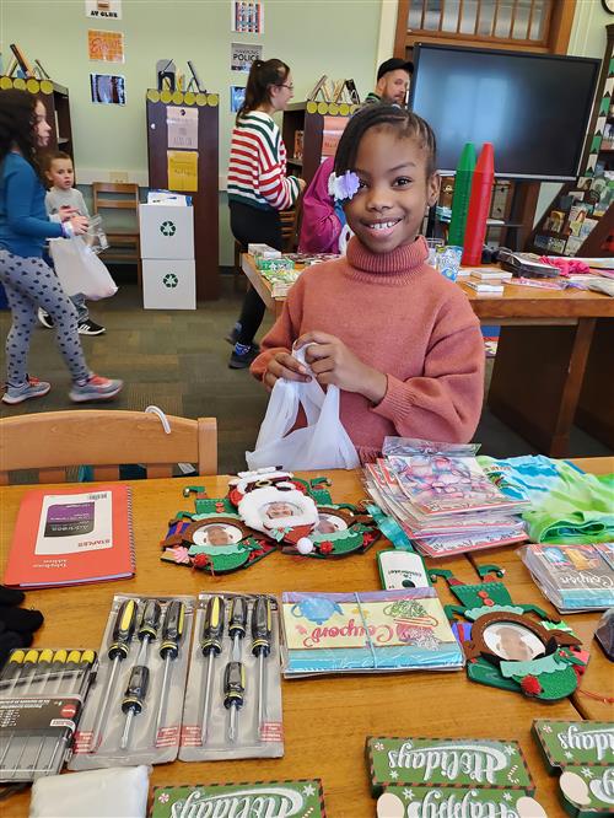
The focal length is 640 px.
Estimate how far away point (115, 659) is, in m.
0.649
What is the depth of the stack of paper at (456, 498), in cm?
90.8
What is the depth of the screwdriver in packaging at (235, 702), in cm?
60.6
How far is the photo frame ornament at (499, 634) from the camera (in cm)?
70.4
